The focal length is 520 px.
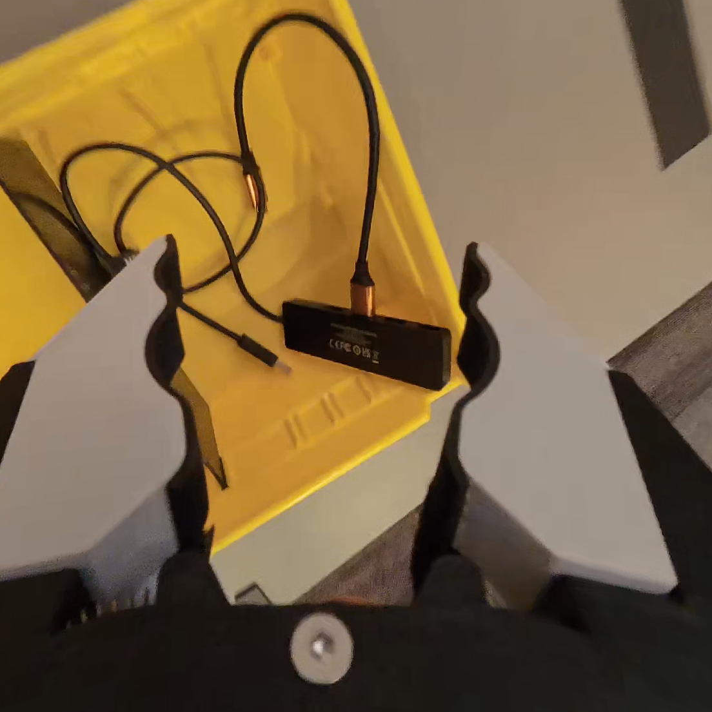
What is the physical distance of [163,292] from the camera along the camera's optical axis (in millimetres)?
104

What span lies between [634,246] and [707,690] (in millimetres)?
407

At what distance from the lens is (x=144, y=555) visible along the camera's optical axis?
70mm

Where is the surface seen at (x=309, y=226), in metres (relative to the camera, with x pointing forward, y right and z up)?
(0.309, -0.030, 0.082)

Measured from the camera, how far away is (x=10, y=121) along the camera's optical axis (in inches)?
8.20

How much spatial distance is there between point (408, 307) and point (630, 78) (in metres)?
0.23

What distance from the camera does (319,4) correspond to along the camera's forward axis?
180 millimetres

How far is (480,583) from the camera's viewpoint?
0.06 metres

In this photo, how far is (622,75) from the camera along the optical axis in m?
0.34

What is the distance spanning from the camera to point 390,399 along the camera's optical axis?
28.4 centimetres

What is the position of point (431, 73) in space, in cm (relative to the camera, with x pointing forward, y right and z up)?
(29.5, 4.4, 17.1)

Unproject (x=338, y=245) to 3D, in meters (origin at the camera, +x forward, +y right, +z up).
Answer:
(0.320, -0.013, 0.072)

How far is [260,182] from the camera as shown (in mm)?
271

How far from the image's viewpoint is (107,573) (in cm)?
6.5
